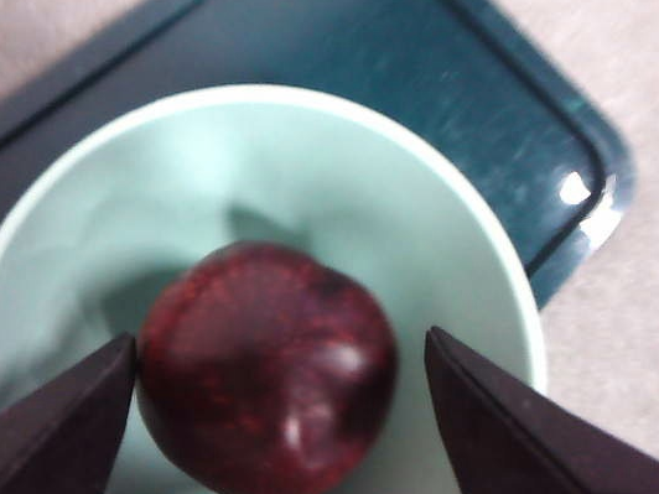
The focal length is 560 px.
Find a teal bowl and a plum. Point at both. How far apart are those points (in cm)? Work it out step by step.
Teal bowl: at (51, 234), depth ≈ 12.9 cm
Plum: at (268, 372), depth ≈ 9.7 cm
Offset across the image ≈ 5.5 cm
Depth offset = 12.9 − 9.7 = 3.2 cm
Straight-line distance = √(offset across the image² + depth offset²) = √(5.5² + 3.2²) = 6.4 cm
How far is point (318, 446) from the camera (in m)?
0.096
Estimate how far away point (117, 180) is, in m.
0.138
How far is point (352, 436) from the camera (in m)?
0.099
